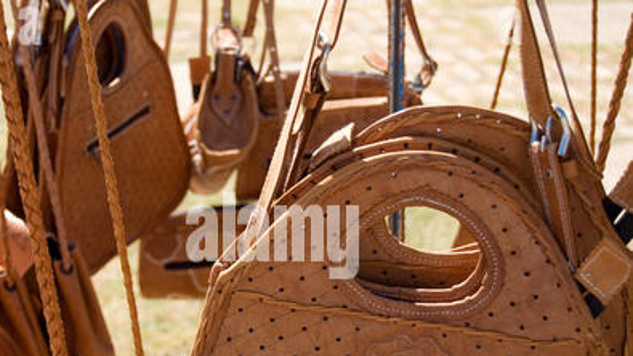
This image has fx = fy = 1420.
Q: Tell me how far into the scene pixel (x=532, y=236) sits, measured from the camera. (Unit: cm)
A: Roughly 113 cm.
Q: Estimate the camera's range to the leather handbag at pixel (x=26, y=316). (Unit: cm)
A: Roughly 151 cm.
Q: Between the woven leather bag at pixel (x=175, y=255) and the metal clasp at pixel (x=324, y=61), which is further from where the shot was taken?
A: The woven leather bag.
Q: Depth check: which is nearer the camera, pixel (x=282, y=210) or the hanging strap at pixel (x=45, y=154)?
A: Pixel (x=282, y=210).
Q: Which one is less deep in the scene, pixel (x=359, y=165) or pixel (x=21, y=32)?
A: Pixel (x=359, y=165).
